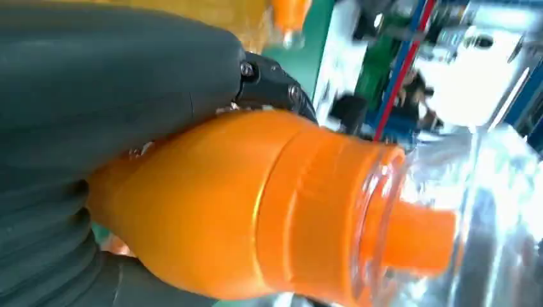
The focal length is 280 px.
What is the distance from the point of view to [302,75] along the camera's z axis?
2.329 ft

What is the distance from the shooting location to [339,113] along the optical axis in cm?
100.1

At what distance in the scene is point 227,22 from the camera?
15.63 inches

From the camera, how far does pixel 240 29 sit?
426 millimetres

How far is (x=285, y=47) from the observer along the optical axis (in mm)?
575
